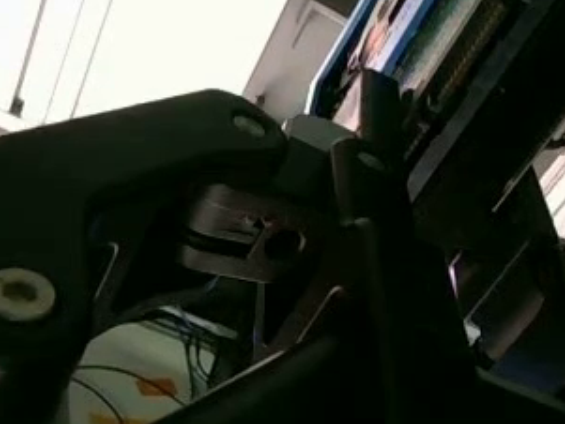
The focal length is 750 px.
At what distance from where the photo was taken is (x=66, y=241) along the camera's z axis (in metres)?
0.080

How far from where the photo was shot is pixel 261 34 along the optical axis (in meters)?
0.489

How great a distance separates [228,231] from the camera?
0.108m

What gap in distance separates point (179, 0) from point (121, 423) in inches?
59.38

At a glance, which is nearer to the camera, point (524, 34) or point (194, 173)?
point (194, 173)

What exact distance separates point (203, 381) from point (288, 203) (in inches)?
63.13

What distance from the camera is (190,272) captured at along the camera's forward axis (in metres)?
0.108

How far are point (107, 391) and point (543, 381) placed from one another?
175.4cm

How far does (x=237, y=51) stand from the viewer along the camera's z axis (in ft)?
1.636

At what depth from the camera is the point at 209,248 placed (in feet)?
0.355

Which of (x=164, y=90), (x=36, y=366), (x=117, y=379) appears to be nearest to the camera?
(x=36, y=366)

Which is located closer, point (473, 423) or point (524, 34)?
point (473, 423)

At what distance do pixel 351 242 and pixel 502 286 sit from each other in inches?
1.73

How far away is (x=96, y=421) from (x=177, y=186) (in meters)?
1.848

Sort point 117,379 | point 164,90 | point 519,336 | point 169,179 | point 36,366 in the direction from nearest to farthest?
point 36,366 → point 169,179 → point 519,336 → point 164,90 → point 117,379

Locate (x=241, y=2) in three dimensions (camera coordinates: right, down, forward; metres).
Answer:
(-0.025, -0.133, 0.479)

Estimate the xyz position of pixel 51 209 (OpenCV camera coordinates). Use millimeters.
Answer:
(-24, 0, 83)

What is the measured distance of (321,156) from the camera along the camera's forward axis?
11.8 cm

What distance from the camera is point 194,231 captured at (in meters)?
0.108

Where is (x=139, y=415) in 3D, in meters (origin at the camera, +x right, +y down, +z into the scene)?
(-0.326, 0.473, 1.786)

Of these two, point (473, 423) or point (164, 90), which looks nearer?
point (473, 423)

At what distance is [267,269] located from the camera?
4.37 inches

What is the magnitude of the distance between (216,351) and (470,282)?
1465 millimetres
